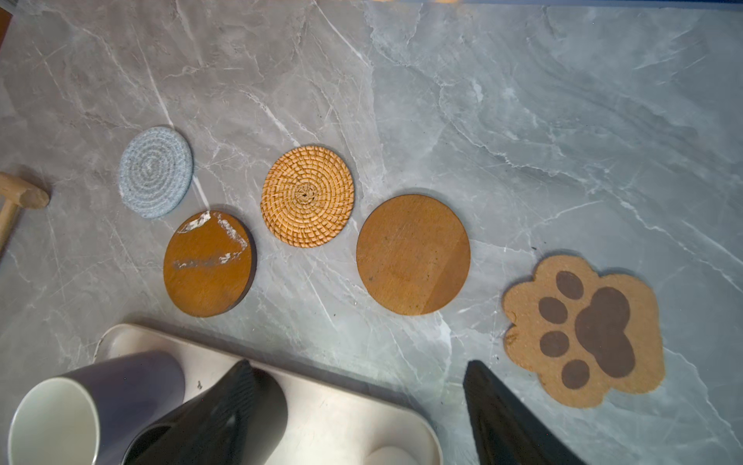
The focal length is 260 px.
> Considering the glossy brown coaster seen at (414, 243) and the tray seen at (341, 423), which is farther from the gripper's fingertip position?
a: the glossy brown coaster
b: the tray
b
> As seen in the frame, on which horizontal side of the fingertips is the paw coaster seen at (584, 333)?
a: left
b: right
b
> What should the robot do to move the rattan coaster seen at (308, 186) to where the glossy brown coaster seen at (414, 243) is? Give the distances along the camera's left/right, up/down and forward/back.
a: 11.1 cm right, 5.6 cm down, 3.2 cm back
b: 11.1 cm left, 5.6 cm up, 3.2 cm back
c: 11.1 cm left, 5.6 cm down, 3.2 cm back
d: 11.1 cm right, 5.6 cm up, 3.2 cm back
a
> What vertical direction in the picture is the paw coaster seen at (584, 333) from the tray seen at (341, 423), up or down?
a: up
b: down
a
